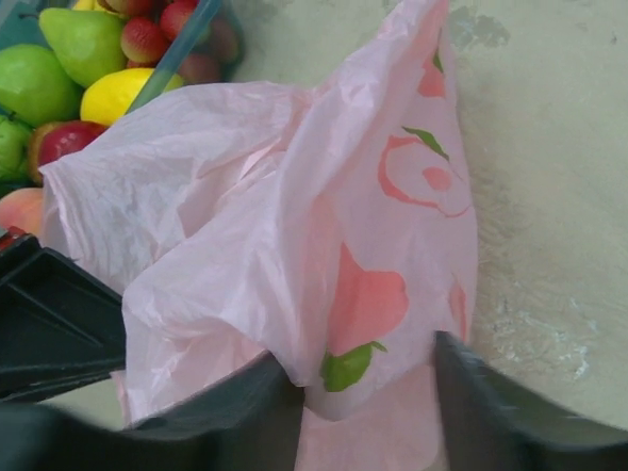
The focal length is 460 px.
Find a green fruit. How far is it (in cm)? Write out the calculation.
Location: (26, 82)
Edge pixels: (4, 108), (61, 67)
Apparent span = sqrt((61 - 4)^2 + (108 - 67)^2) = 70 px
Actual span: about 6.4 cm
Distance = focal length * actual span / apparent span = 460 * 6.4 / 70 = 42.1 cm
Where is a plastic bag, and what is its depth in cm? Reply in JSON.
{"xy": [327, 269], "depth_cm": 13.7}
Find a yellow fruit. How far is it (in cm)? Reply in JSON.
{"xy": [108, 100], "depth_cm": 40.0}
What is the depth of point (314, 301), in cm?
12.9
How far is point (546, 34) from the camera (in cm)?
36.8
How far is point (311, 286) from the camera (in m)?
0.130
